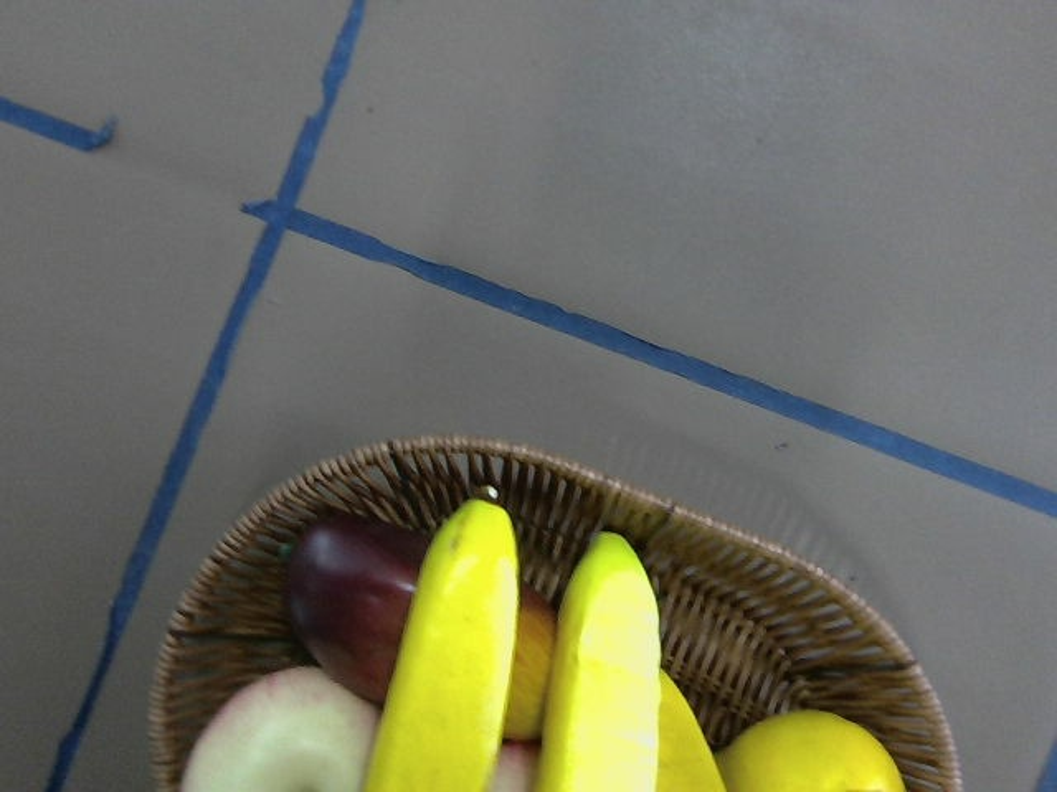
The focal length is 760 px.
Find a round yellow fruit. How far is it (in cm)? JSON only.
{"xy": [805, 749], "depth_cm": 27.1}
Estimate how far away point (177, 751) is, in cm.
29.7
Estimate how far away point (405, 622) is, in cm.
25.1
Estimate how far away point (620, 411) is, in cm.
33.2
